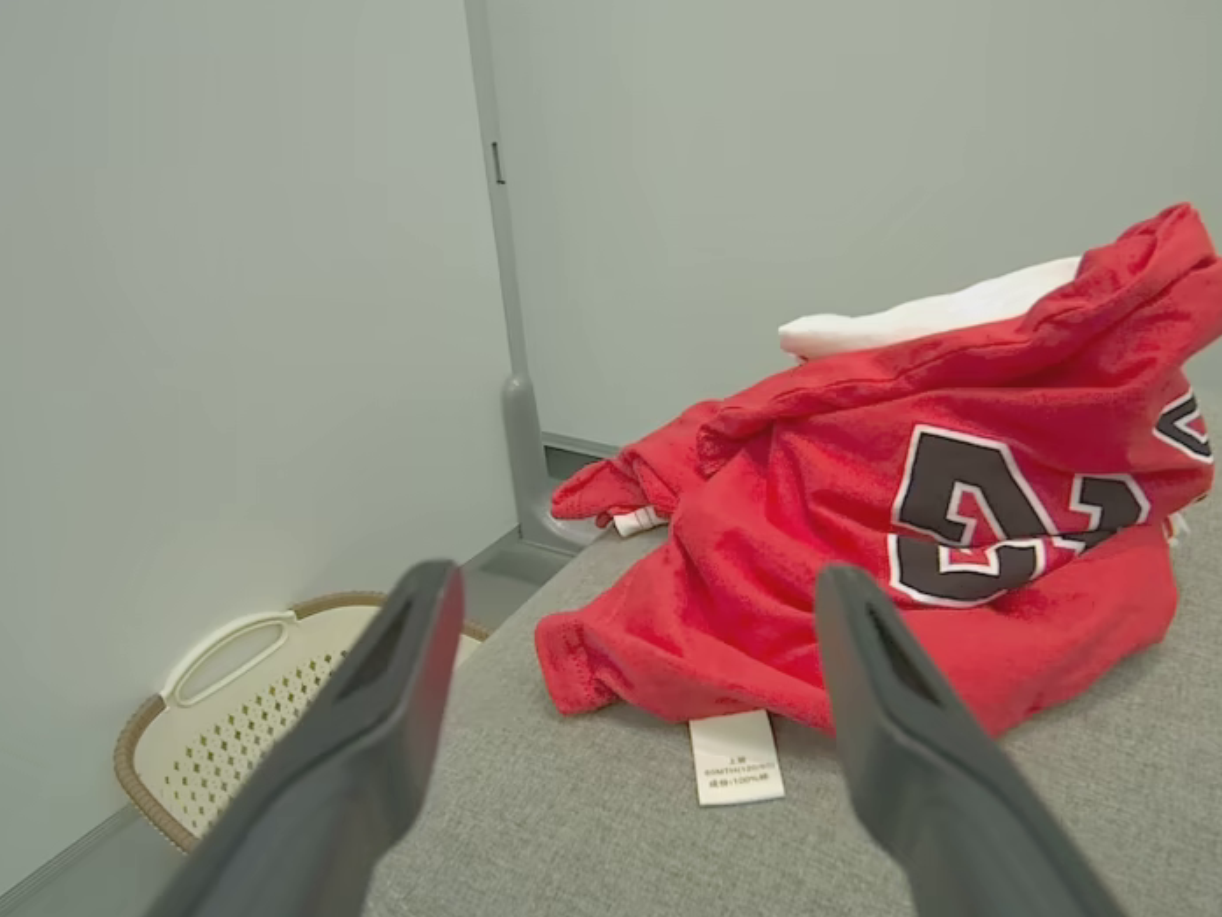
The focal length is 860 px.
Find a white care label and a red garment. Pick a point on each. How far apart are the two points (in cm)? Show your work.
White care label: at (731, 742), depth ≈ 27.1 cm
Red garment: at (966, 456), depth ≈ 28.7 cm
Offset across the image ≈ 12.3 cm
Depth offset = 28.7 - 27.1 = 1.6 cm
Total distance = √(offset across the image² + depth offset²) = √(12.3² + 1.6²) = 12.4 cm
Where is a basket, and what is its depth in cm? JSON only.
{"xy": [202, 733], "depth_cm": 62.8}
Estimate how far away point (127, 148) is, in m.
0.504
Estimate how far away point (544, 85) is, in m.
0.895
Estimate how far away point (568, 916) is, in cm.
23.9
